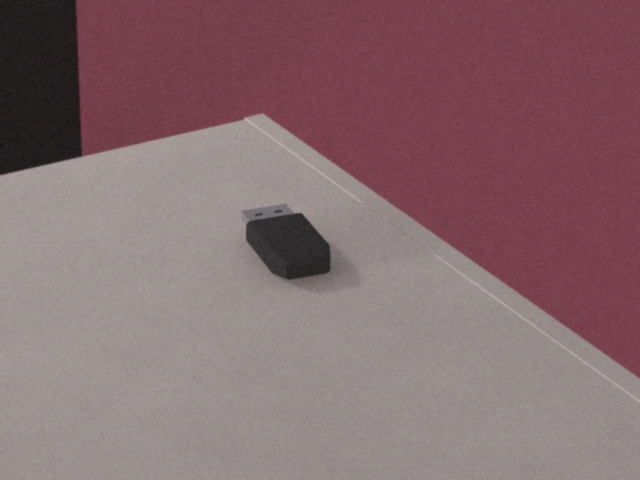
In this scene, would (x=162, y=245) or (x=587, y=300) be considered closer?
(x=162, y=245)

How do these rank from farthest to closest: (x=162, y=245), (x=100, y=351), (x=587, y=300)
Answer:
(x=587, y=300), (x=162, y=245), (x=100, y=351)

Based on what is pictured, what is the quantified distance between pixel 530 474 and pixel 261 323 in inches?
3.72

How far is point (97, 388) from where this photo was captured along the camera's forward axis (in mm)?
471

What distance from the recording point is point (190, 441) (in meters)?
0.451

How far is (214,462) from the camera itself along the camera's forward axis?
0.443 metres

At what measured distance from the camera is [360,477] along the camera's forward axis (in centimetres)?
43.9

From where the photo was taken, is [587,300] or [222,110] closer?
[587,300]

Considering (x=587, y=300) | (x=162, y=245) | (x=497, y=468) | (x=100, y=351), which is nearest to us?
(x=497, y=468)

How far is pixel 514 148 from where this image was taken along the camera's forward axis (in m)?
3.251

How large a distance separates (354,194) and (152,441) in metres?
0.145

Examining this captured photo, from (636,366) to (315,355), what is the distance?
7.157 ft

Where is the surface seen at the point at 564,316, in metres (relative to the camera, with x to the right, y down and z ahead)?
(0.360, 0.112, 2.737)

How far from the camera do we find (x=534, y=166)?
125.54 inches

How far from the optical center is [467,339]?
0.497 m

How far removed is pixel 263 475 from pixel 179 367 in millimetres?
53

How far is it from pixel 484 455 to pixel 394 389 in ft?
0.116

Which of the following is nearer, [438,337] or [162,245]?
[438,337]

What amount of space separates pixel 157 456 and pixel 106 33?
3.290m

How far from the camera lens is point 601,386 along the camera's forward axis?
1.567ft

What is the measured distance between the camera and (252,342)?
0.493 meters

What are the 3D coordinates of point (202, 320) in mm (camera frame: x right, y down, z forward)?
(-32, 22, 502)

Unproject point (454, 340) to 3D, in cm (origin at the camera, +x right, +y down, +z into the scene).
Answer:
(3.6, 2.7, 49.6)
